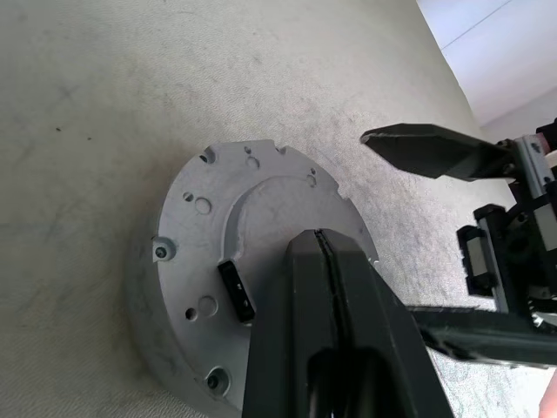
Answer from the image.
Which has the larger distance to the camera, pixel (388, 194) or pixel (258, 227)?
pixel (388, 194)

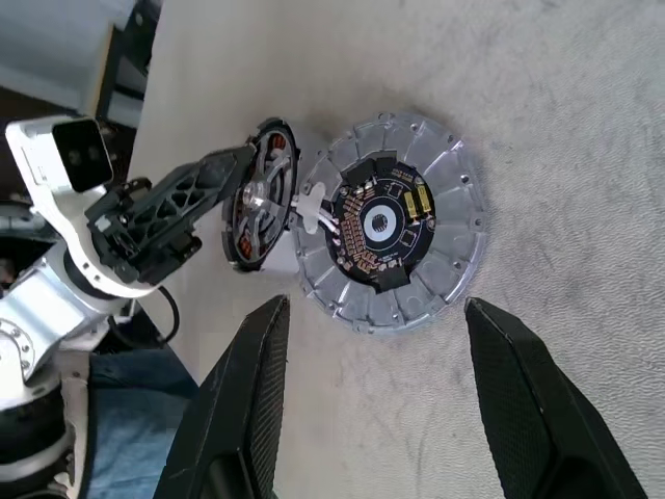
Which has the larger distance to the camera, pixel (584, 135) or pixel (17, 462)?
pixel (17, 462)

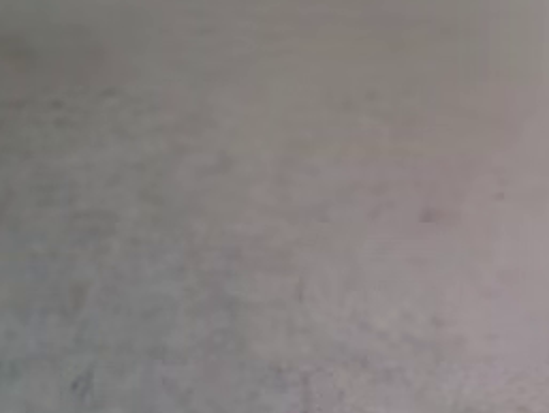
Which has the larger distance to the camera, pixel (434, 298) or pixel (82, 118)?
pixel (82, 118)

